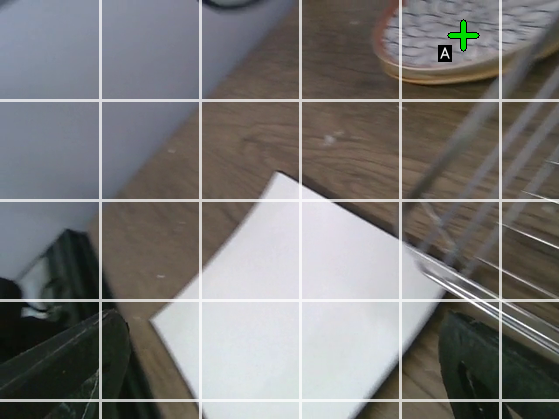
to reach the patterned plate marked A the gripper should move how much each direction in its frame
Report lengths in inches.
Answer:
7.5 in to the right; 3.4 in up; 13.1 in forward
